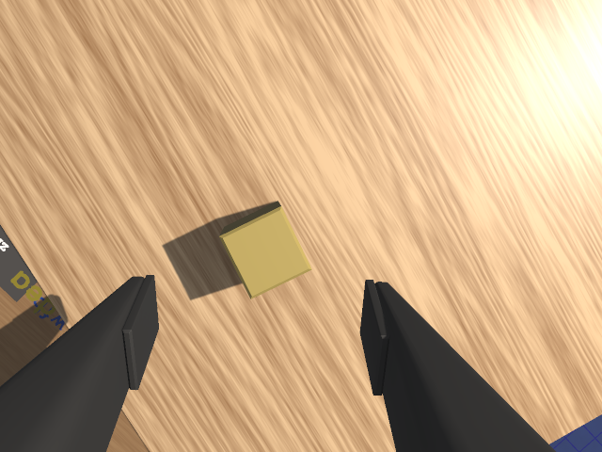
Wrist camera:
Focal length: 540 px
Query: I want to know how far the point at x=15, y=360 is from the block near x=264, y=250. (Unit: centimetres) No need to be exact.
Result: 15 centimeters.
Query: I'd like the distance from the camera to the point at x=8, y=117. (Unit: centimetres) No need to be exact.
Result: 26 centimeters.
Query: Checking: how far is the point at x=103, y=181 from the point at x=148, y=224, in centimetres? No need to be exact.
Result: 3 centimeters.
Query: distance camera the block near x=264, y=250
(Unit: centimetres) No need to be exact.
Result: 24 centimeters.
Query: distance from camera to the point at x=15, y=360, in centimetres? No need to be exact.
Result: 27 centimeters.
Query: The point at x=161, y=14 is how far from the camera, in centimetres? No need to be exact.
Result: 26 centimeters.
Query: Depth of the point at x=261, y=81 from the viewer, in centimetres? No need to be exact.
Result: 27 centimeters.
